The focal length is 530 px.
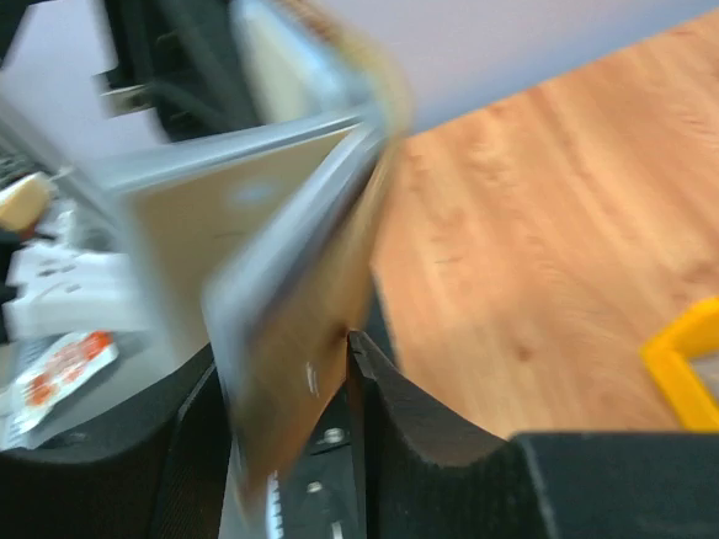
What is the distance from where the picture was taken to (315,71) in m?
0.123

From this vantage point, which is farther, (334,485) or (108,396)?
(108,396)

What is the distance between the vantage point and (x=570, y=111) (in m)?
0.649

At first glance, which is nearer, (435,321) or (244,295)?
(244,295)

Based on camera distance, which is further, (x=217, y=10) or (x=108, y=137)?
(x=108, y=137)

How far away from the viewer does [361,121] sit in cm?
11.2

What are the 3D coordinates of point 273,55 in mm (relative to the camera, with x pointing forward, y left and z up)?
(143, 23, 58)

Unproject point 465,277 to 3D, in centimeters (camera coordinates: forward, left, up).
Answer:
(57.0, -11.1, -0.9)

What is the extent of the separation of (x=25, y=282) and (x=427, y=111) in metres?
0.537

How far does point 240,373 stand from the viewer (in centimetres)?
9.6

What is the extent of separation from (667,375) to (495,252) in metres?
0.205

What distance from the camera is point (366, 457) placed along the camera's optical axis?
3.87 inches

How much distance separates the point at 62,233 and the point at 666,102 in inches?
30.22

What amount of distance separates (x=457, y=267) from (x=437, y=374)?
12.4 cm

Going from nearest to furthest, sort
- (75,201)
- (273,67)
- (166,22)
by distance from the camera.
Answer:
(273,67) → (166,22) → (75,201)

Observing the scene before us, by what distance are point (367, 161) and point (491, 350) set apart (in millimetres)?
437

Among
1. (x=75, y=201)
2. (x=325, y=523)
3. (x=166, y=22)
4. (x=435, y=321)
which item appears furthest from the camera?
(x=75, y=201)

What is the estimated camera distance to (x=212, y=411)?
10.3 cm

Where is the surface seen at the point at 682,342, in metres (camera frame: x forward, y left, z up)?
(0.425, -0.247, -0.056)

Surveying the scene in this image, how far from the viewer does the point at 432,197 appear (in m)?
0.648

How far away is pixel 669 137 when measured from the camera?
0.583m

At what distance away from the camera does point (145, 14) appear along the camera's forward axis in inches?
6.68

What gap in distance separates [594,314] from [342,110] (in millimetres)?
451
